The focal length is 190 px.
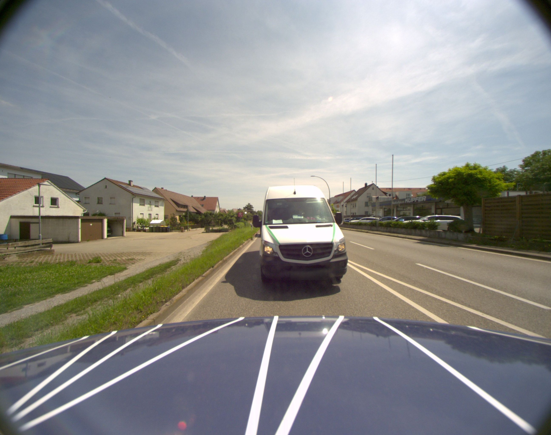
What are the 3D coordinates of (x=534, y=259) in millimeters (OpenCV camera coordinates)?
(8432, 1307, 6327)

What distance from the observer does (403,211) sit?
3885 centimetres

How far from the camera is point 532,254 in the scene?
7159 mm

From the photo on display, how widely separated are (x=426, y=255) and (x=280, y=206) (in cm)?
671

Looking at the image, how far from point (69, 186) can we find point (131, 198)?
538 inches

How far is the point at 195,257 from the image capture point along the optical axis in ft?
35.4

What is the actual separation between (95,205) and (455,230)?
47288 mm

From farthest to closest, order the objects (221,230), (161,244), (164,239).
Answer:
(221,230), (164,239), (161,244)

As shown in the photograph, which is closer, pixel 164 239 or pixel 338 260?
pixel 338 260

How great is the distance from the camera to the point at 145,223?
35749 millimetres

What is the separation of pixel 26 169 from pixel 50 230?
26029 millimetres

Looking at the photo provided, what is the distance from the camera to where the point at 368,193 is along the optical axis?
189ft

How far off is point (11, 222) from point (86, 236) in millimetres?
6076

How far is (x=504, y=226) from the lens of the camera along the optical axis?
841 centimetres

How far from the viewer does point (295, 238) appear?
4.17 metres

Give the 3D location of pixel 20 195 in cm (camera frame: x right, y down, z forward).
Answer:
(-2468, -233, 1865)

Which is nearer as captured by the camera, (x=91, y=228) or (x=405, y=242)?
(x=405, y=242)

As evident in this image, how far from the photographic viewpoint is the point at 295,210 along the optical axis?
19.7 ft

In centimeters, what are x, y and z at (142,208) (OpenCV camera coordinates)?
(-2541, -210, 3681)

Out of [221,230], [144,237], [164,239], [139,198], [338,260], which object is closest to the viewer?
[338,260]

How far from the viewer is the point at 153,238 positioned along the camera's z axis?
23.5 meters

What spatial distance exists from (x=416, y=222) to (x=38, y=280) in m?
22.9

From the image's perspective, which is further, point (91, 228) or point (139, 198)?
point (139, 198)
